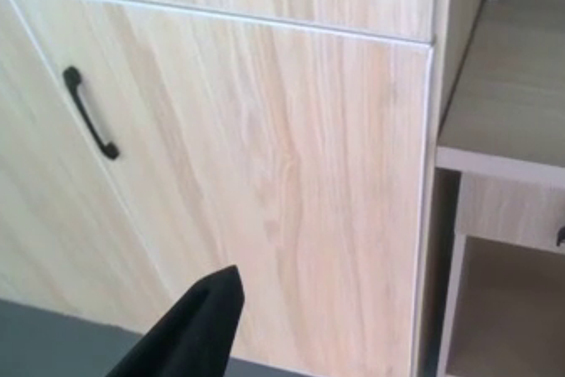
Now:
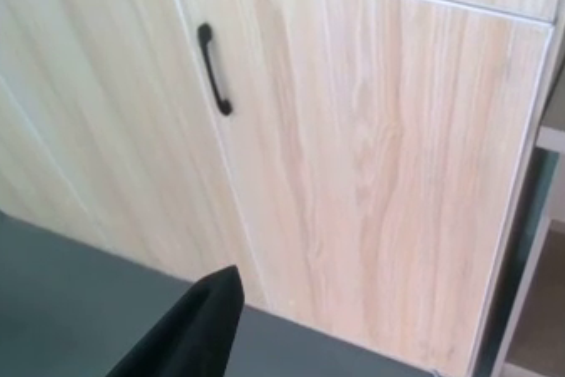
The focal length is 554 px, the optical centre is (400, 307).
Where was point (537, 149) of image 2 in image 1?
[438, 170]
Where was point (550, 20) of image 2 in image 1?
[428, 41]
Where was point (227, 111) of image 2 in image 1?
[113, 154]
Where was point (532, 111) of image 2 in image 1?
[426, 132]
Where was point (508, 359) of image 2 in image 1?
[449, 371]
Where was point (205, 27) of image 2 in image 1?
[71, 70]
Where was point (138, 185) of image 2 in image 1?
[36, 235]
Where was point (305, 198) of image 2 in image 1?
[214, 236]
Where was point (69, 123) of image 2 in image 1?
out of view
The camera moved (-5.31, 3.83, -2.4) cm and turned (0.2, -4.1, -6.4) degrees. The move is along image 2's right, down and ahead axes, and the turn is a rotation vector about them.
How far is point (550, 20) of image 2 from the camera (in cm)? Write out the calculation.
In image 1: (428, 41)
Lens distortion: small
With the camera's turn undone = (428, 41) rotated by (-0.2, 4.1, 6.4) degrees = (497, 48)
Parallax in x = 497 - 550 = -53 px
Pixels from centre = 497 - 400 = 97 px
Depth = (focal length · move right - pixels from centre · move ahead) / parallax = (554 · (-5.31) - 97 · (-2.4)) / (-53) = (-2941.74 - (-232.8)) / (-53) = -2708.94 / (-53) = 51.1 cm
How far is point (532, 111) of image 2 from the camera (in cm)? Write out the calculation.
In image 1: (426, 132)
Lens distortion: small
With the camera's turn undone = (426, 132) rotated by (-0.2, 4.1, 6.4) degrees = (485, 139)
Parallax in x = 485 - 532 = -47 px
Pixels from centre = 485 - 400 = 85 px
Depth = (focal length · move right - pixels from centre · move ahead) / parallax = (554 · (-5.31) - 85 · (-2.4)) / (-47) = (-2941.74 - (-204)) / (-47) = -2737.74 / (-47) = 58.2 cm
